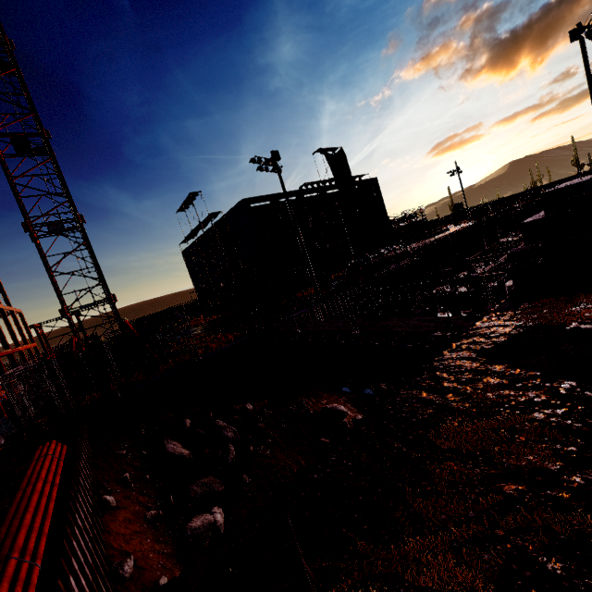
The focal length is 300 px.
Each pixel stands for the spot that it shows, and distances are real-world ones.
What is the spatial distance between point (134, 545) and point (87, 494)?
6.46 feet

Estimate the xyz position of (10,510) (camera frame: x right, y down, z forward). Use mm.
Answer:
(-5366, 4027, 5566)

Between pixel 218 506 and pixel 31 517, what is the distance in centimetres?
646

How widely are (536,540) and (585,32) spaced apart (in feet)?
85.3

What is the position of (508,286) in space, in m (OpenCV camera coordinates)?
(24.54, -1.12, 34.22)

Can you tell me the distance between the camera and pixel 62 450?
8.45 metres

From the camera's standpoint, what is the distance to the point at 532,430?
14.0 ft

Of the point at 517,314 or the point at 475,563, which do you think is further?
the point at 517,314

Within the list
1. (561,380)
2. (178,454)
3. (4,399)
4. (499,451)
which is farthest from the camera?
(4,399)

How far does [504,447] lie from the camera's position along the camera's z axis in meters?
4.25

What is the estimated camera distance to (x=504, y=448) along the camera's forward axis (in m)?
4.21

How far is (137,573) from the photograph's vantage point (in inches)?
298

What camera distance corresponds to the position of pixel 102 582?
21.9 feet

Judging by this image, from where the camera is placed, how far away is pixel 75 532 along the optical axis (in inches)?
242

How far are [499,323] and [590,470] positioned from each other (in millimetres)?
5506

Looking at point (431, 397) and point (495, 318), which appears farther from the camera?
point (495, 318)

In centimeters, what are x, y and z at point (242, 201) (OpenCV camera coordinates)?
(-589, -1050, 3278)

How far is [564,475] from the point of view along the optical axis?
355cm

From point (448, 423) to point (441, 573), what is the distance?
8.21 ft

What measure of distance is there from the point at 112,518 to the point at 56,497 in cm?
276

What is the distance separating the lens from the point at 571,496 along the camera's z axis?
10.9 feet

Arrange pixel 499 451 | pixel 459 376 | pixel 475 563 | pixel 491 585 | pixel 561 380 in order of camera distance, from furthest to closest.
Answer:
pixel 459 376 → pixel 561 380 → pixel 499 451 → pixel 475 563 → pixel 491 585
